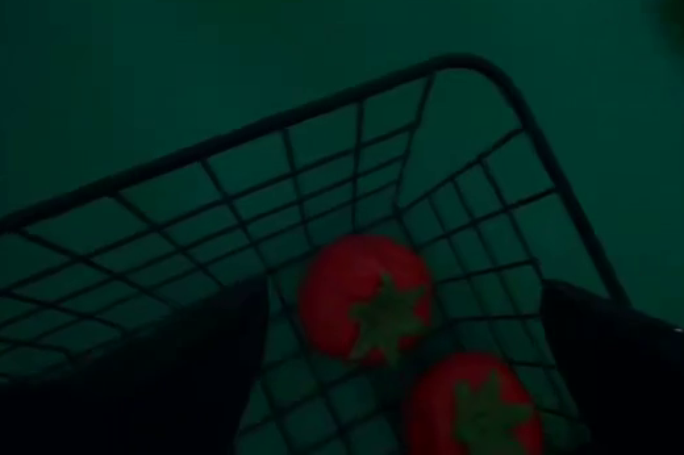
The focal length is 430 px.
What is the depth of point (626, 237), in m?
0.283
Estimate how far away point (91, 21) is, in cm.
27.1
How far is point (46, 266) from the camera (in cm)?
24.4
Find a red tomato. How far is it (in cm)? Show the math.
Location: (367, 284)
Edges: (300, 293), (430, 305)
Apparent span = sqrt((430 - 300)^2 + (305 - 293)^2) = 131 px
True span: about 6.3 cm
Depth = focal length * true span / apparent span = 430 * 6.3 / 131 = 20.7 cm
